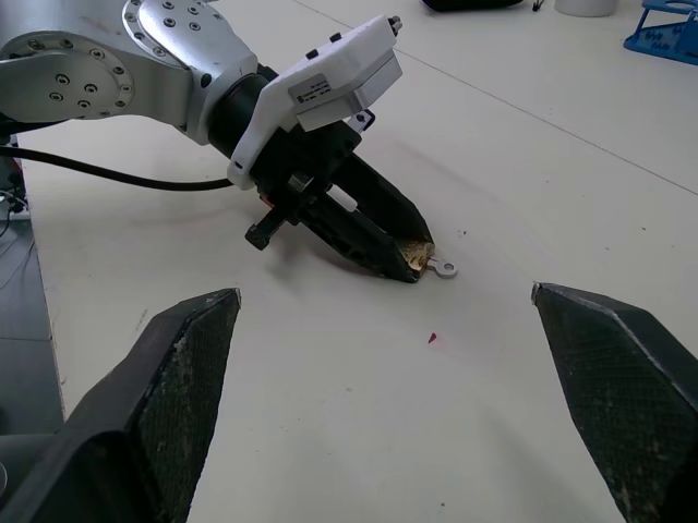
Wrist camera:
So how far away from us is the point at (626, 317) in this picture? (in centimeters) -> It's about 7.1cm away.
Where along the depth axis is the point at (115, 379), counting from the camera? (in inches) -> Somewhere near 2.5in.
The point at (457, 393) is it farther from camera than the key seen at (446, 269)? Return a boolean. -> False
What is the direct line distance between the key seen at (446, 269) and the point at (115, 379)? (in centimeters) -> Looks like 19.1cm.
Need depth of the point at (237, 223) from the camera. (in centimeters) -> About 26.2cm from the camera.
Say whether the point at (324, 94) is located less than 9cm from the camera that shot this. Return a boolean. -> False
